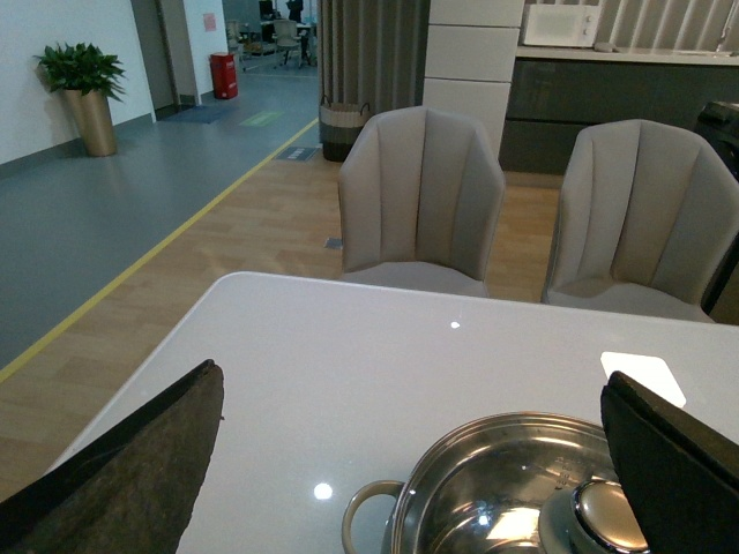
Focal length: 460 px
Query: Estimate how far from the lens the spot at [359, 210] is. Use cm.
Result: Maybe 139.5 centimeters.
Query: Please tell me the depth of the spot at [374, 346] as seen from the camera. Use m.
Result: The camera is 0.692 meters from the spot at [374, 346].
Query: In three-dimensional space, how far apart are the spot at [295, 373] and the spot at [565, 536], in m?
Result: Around 0.436 meters.
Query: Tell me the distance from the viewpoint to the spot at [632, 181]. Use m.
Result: I'd say 1.288 meters.
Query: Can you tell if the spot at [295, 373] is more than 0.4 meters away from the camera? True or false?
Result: true
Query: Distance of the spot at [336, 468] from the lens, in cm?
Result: The spot at [336, 468] sits about 51.0 centimeters away.
